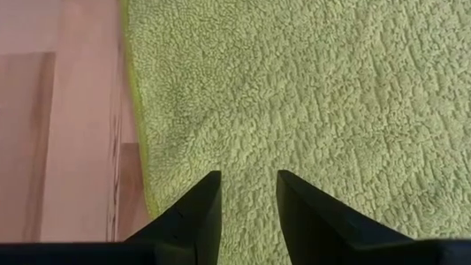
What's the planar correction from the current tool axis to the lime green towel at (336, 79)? 5.0 centimetres to the right; 2.9 centimetres up
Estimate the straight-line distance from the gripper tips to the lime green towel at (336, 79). roughly 8.1 centimetres
